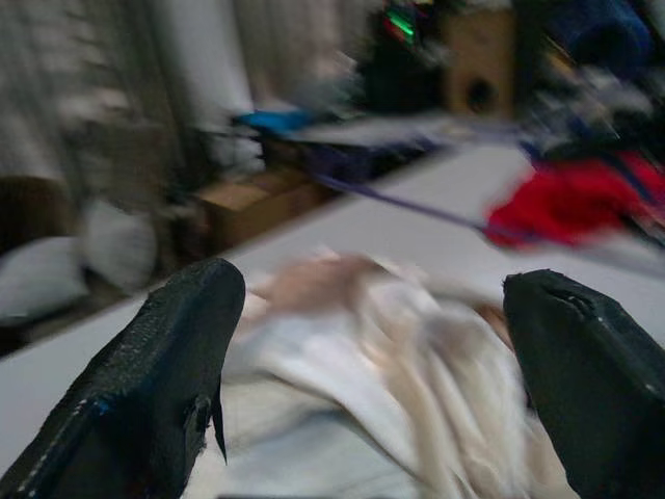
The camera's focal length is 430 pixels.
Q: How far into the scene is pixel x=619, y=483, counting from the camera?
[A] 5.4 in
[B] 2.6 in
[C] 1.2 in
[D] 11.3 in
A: [B] 2.6 in
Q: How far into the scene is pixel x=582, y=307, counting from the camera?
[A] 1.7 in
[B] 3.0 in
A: [B] 3.0 in
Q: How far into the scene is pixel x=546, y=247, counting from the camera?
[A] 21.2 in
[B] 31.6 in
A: [A] 21.2 in
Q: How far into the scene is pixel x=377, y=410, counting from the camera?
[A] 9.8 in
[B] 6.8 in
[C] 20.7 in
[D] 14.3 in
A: [A] 9.8 in
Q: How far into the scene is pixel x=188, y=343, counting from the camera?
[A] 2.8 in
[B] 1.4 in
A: [A] 2.8 in
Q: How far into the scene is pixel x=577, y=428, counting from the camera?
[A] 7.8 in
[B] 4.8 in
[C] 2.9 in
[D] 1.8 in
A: [C] 2.9 in
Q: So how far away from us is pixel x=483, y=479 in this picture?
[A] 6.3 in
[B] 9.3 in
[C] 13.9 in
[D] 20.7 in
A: [B] 9.3 in
